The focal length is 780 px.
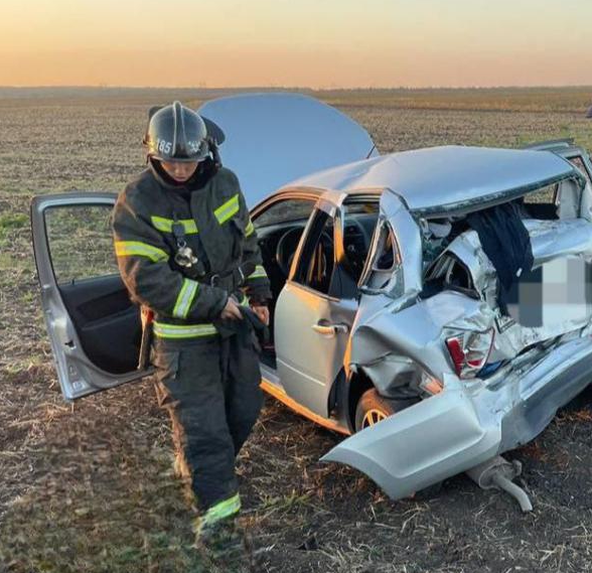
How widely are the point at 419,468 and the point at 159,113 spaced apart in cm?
191

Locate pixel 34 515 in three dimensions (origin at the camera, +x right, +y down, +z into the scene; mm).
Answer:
(-1296, 1133, 3874)

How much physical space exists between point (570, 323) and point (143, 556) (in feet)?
7.27

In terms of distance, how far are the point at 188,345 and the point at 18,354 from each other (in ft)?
10.0

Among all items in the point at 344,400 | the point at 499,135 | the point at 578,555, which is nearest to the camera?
the point at 578,555

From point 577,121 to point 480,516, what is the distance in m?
36.2

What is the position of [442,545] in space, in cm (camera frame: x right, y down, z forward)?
(63, 111, 337)

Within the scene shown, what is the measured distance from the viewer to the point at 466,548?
3.33 meters

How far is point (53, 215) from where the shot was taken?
11.8 metres

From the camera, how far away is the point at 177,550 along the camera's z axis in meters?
3.49

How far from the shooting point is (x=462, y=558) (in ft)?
10.7

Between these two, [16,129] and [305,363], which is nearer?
[305,363]

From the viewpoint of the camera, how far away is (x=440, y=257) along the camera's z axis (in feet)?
11.7

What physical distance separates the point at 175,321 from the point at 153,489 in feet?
3.47

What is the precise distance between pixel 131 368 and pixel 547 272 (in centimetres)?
236

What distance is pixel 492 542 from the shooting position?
3341 millimetres

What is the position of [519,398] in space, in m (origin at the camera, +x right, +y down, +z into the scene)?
(0.97, 0.48, 3.39)

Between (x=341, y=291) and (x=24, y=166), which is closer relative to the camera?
(x=341, y=291)

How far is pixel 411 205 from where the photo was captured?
351 cm

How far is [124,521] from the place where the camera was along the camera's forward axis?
12.3 ft

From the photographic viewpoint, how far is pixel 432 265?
3591mm

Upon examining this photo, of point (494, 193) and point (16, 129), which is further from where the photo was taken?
point (16, 129)

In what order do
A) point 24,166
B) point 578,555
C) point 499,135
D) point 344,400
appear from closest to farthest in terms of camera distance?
point 578,555 < point 344,400 < point 24,166 < point 499,135
